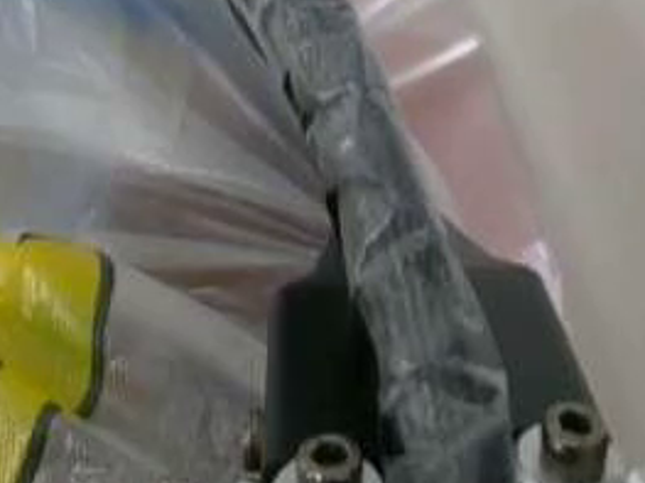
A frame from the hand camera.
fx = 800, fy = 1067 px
(1) Does the point at <609, 204> or the point at <317, 300> sit farther from the camera?
(A) the point at <609, 204>
(B) the point at <317, 300>
Solution: A
(2) Estimate the distance between the camera and the point at <521, 11>.
(A) 72.8 centimetres
(B) 36.7 centimetres
(C) 102.6 centimetres
(D) 51.7 centimetres
Solution: B
(3) Distance of the point at <329, 69> from the lens?
(A) 11.0 centimetres
(B) 22.3 centimetres
(C) 45.4 centimetres
(D) 5.4 centimetres
Solution: A
(4) Would you say the point at <327, 74> lies more than 20 centimetres from where the camera is?
(A) Yes
(B) No
Solution: B
(5) Give me the direct distance from the point at <317, 300> to the point at <459, 182>.
(A) 6.9 centimetres
(B) 23.6 centimetres
(C) 12.8 centimetres
(D) 3.7 centimetres
Solution: B
(6) What depth does the camera see the point at <459, 182> at?
(A) 21.3 centimetres
(B) 34.1 centimetres
Solution: B
(7) Does the point at <560, 28> sit beyond the 70 centimetres mark from the camera?
(A) No
(B) Yes
Solution: A
